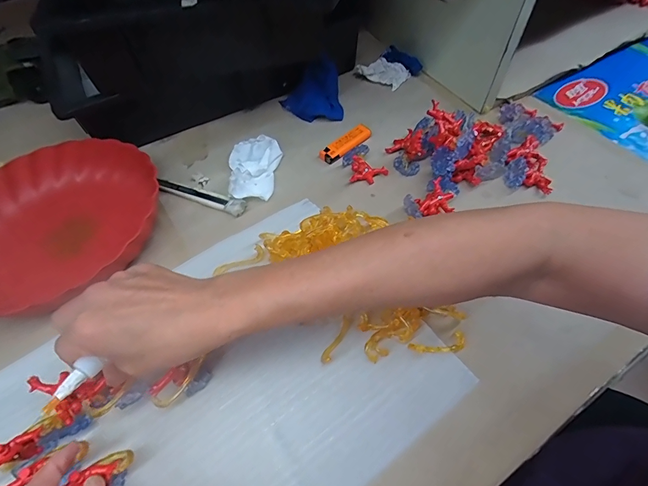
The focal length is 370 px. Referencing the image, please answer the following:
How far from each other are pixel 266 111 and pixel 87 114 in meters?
0.23

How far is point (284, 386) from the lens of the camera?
0.33m

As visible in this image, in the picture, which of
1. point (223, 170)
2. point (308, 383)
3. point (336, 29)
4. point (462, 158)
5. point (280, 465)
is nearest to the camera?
point (280, 465)

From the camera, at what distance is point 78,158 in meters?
0.50

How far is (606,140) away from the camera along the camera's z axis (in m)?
0.52

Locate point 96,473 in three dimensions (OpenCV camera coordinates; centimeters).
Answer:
(-17.0, 17.2, 27.5)

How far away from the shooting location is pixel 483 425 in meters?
0.32

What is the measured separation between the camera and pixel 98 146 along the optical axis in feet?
1.58

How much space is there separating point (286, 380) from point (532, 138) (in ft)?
1.38

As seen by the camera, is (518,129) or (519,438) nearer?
(519,438)

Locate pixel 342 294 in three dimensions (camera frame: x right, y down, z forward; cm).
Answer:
(1.2, 3.5, 25.4)

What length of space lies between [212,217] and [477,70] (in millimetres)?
425

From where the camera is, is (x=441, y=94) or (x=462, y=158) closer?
(x=462, y=158)

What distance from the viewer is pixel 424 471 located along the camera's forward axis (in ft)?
0.98

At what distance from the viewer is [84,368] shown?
0.26 metres

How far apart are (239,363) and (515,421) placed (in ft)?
0.82

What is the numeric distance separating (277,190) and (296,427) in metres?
0.28

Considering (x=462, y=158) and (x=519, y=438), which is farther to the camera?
(x=462, y=158)

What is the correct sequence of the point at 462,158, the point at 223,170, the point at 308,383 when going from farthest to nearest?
1. the point at 223,170
2. the point at 462,158
3. the point at 308,383

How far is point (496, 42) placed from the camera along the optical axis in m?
0.47

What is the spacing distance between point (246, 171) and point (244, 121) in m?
0.12

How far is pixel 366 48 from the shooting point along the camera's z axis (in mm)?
689

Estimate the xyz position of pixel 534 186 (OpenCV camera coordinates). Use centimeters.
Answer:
(25.7, -6.9, 45.6)
